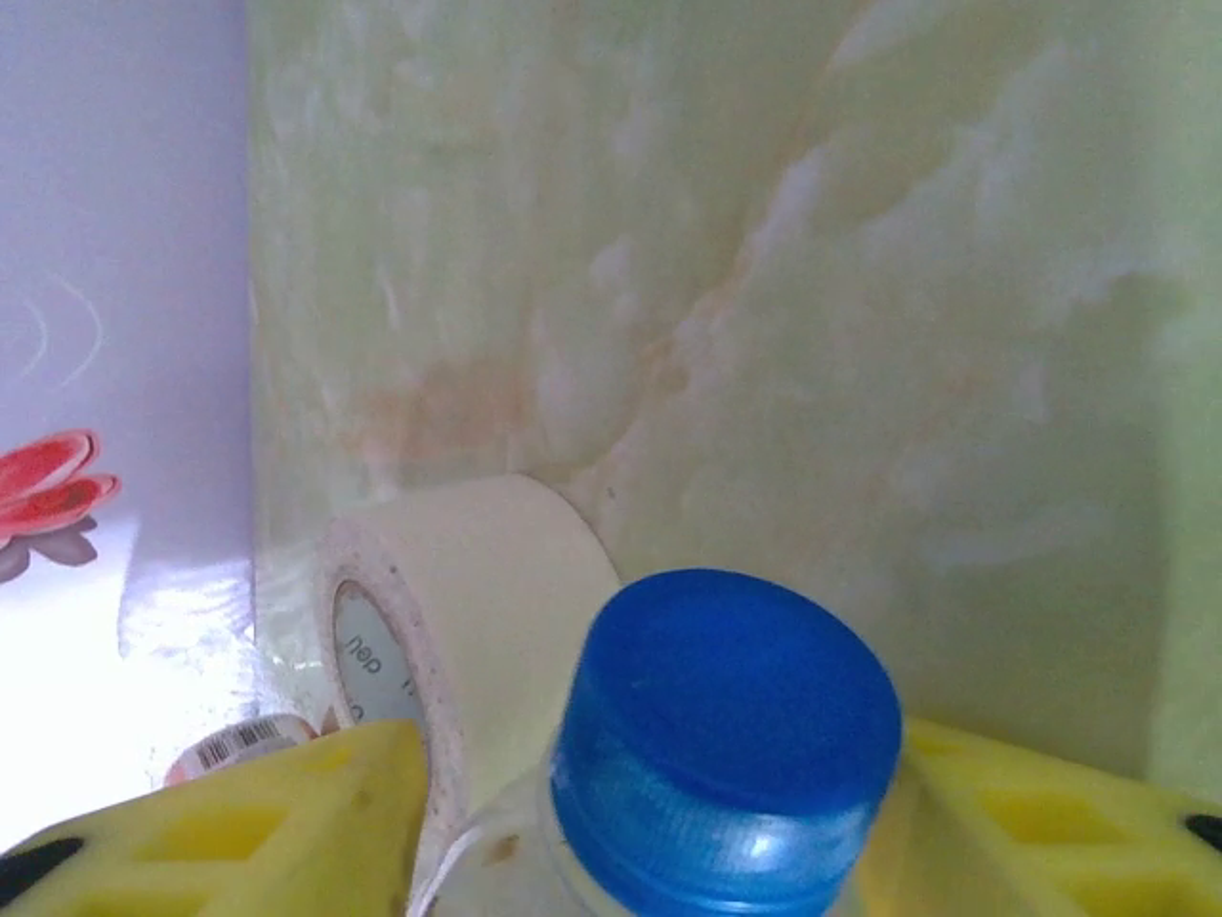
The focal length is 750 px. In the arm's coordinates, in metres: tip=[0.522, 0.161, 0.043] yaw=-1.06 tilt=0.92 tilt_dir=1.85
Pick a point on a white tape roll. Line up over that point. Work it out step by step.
White tape roll: at (478, 593)
Where the gripper would land: (630, 751)
Gap right in the picture: about -0.036 m
Gap up in the picture: about 0.010 m
Picture right, in the arm's axes = (cos(yaw), sin(yaw)) = (cos(-1.06), sin(-1.06)) = (0.489, -0.872)
Picture up, in the arm's axes = (-sin(yaw), cos(yaw)) = (0.872, 0.489)
Move = gap right * picture right + gap up * picture up = -0.036 * (0.489, -0.872) + 0.010 * (0.872, 0.489) = (-0.009, 0.036) m
Goal = tip + move = (0.522, 0.161) + (-0.009, 0.036) = (0.513, 0.197) m
Distance to move = sqrt((-0.009)^2 + 0.036^2) = 0.037 m
Lined up to begin with (within 0.02 m)? 0.037 >= 0.02, so no
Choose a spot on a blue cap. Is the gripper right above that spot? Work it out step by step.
Blue cap: at (726, 717)
Where the gripper would land: (630, 751)
Gap right in the picture: about 0.021 m
Gap up in the picture: about 0.018 m
Picture right, in the arm's axes = (cos(yaw), sin(yaw)) = (cos(-1.06), sin(-1.06)) = (0.489, -0.872)
Picture up, in the arm's axes = (-sin(yaw), cos(yaw)) = (0.872, 0.489)
Move = gap right * picture right + gap up * picture up = 0.021 * (0.489, -0.872) + 0.018 * (0.872, 0.489) = (0.026, -0.010) m
Goal = tip + move = (0.522, 0.161) + (0.026, -0.010) = (0.548, 0.151) m
Distance to move = sqrt(0.026^2 + (-0.010)^2) = 0.028 m
Lined up (within 0.02 m)? 0.028 >= 0.02, so no
